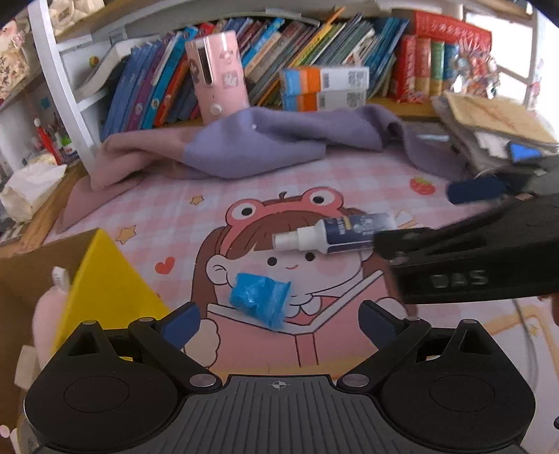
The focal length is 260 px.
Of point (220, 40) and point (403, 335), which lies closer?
point (403, 335)

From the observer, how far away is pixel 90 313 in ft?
0.37

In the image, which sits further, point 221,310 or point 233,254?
point 233,254

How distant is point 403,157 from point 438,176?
2.52 inches

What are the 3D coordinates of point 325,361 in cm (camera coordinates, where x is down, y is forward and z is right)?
(9.2, 18.2, 3.4)

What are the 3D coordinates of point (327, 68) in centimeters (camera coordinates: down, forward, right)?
(-27.3, 34.2, 7.5)

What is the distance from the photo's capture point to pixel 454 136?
0.32 meters

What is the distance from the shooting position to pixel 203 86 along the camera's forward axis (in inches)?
13.36

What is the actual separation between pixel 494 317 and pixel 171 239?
0.36m

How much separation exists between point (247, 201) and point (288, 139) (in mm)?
110

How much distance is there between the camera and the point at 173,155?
1.068 ft

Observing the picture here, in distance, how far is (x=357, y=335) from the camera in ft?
0.63

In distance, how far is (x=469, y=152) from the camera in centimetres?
27.3

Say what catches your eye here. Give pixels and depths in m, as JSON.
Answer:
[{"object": "smooth pink checked desk mat", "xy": [367, 182], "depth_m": 0.321}, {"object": "crinkled blue plastic packet", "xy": [260, 300], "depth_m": 0.206}]

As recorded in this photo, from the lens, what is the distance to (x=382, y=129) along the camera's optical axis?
34.6 centimetres

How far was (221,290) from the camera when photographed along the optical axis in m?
0.23

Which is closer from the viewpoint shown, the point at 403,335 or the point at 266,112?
the point at 403,335

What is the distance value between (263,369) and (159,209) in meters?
0.26
